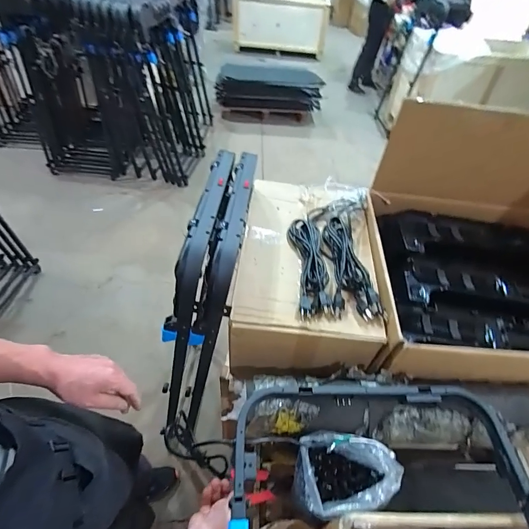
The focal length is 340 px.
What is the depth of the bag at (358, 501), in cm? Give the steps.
Edges: (294, 476), (403, 476)
Actual size ≈ 20.9 cm
Apparent size = 403 − 294 = 109 px
Depth = focal length × actual size ÷ apparent size = 340 × 20.9 ÷ 109 = 65.2 cm
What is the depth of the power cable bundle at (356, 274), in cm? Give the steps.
Edges: (331, 217), (369, 321)
Actual size ≈ 27.5 cm
Apparent size = √((369 − 331)² + (321 − 217)²) = 111 px
Depth = focal length × actual size ÷ apparent size = 340 × 27.5 ÷ 111 = 84.2 cm
